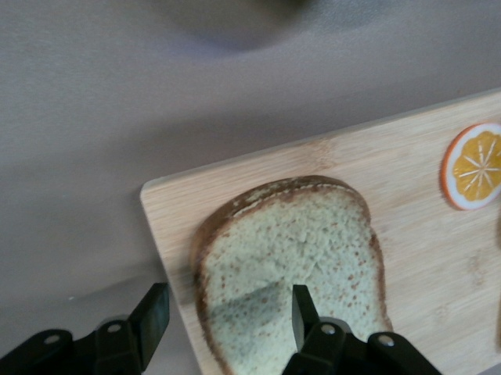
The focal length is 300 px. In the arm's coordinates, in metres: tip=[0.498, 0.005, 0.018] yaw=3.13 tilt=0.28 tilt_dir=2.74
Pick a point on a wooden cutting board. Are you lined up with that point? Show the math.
Wooden cutting board: at (408, 168)
Spot straight below the gripper: (232, 298)
Error right in the picture ~ 0.115 m
Error up in the picture ~ 0.064 m
Picture right, in the arm's axes = (cos(yaw), sin(yaw)) = (cos(3.13), sin(3.13)) = (-1.000, 0.012)
Picture up, in the arm's axes = (-sin(yaw), cos(yaw)) = (-0.012, -1.000)
Move = error right * picture right + error up * picture up = 0.115 * (-1.000, 0.012) + 0.064 * (-0.012, -1.000) = (-0.116, -0.063) m
New position = tip + move = (0.498, 0.005) + (-0.116, -0.063) = (0.382, -0.058) m
Distance to move = sqrt((-0.116)**2 + (-0.063)**2) = 0.132 m
Lined up (within 0.02 m)? 0.132 >= 0.02, so no
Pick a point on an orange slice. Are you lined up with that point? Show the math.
Orange slice: at (473, 163)
Spot straight below the gripper: (232, 298)
Error right in the picture ~ 0.162 m
Error up in the picture ~ 0.065 m
Picture right, in the arm's axes = (cos(yaw), sin(yaw)) = (cos(3.13), sin(3.13)) = (-1.000, 0.012)
Picture up, in the arm's axes = (-sin(yaw), cos(yaw)) = (-0.012, -1.000)
Move = error right * picture right + error up * picture up = 0.162 * (-1.000, 0.012) + 0.065 * (-0.012, -1.000) = (-0.163, -0.063) m
New position = tip + move = (0.498, 0.005) + (-0.163, -0.063) = (0.335, -0.058) m
Distance to move = sqrt((-0.163)**2 + (-0.063)**2) = 0.175 m
Lined up (within 0.02 m)? 0.175 >= 0.02, so no
